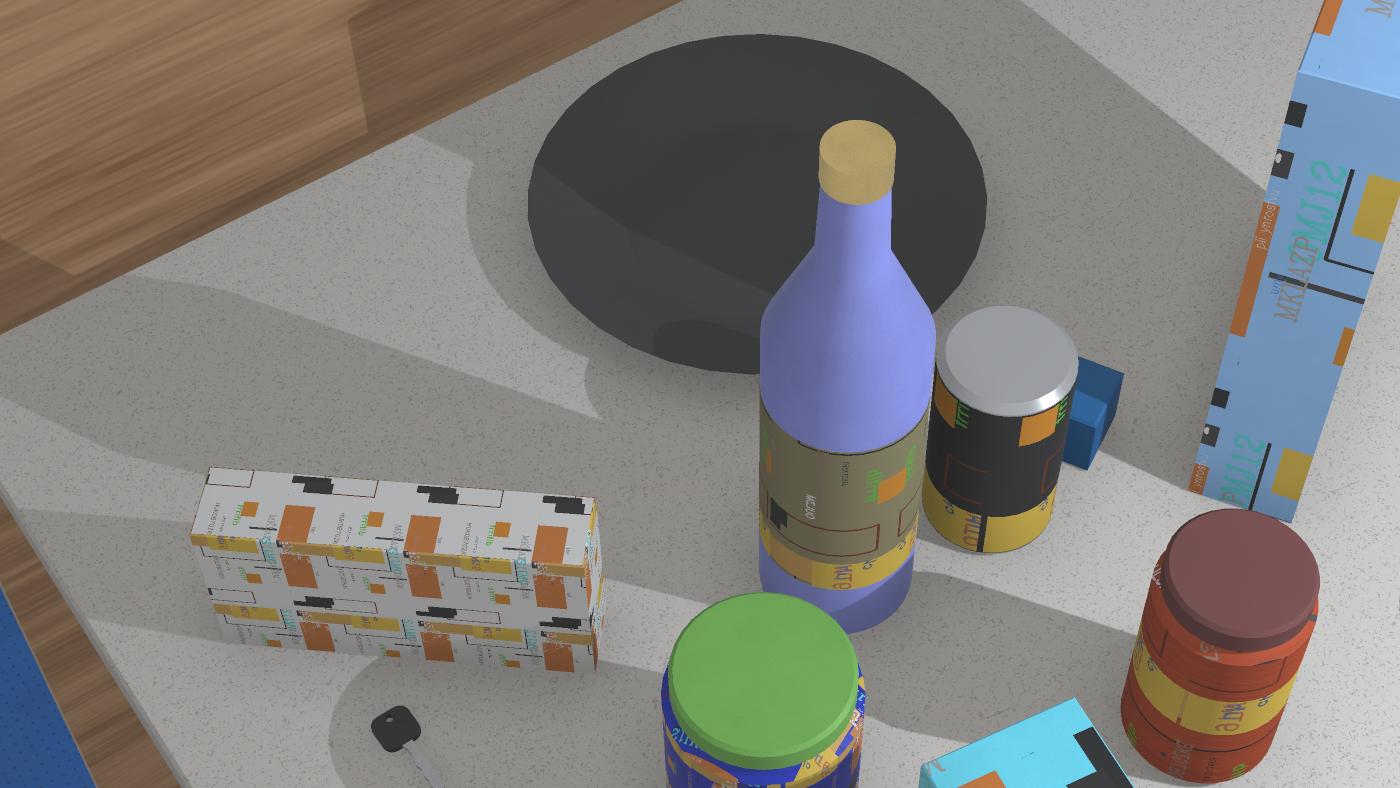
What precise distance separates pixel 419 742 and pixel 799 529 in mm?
208

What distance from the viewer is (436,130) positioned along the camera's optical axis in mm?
1327

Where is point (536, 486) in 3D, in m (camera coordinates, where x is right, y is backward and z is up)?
(-0.084, -1.172, -0.047)

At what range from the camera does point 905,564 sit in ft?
3.598

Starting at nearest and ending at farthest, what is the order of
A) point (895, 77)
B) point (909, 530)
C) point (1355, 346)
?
point (909, 530) < point (1355, 346) < point (895, 77)

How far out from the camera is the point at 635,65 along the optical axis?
132.4cm

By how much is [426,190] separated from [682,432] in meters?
0.226

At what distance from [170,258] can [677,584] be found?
14.04 inches

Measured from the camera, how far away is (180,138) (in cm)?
126.6

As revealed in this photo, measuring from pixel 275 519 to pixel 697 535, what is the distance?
0.220 meters

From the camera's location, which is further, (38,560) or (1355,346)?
(38,560)

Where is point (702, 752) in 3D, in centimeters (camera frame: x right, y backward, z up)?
(0.1, -98.3, -15.4)

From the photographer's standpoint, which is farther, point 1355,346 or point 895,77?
point 895,77

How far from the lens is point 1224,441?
1121 millimetres

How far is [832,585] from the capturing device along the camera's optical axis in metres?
1.080

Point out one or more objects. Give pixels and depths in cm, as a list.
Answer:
- jar (763, 698): 98.0 cm
- can (997, 427): 105.5 cm

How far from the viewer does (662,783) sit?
3.500ft

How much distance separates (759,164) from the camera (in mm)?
1301
